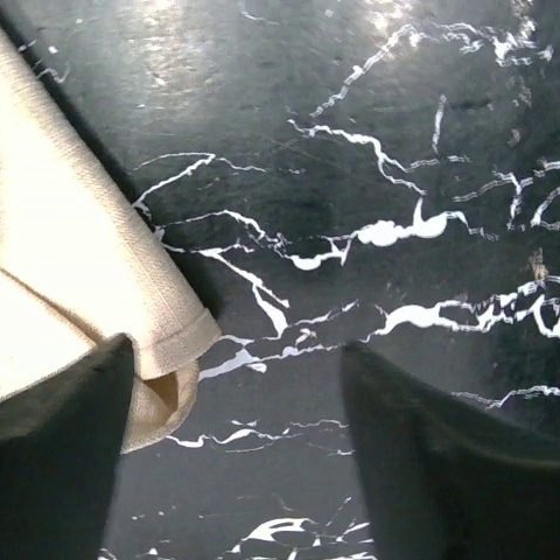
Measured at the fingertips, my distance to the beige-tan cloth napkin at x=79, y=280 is 53 millimetres.
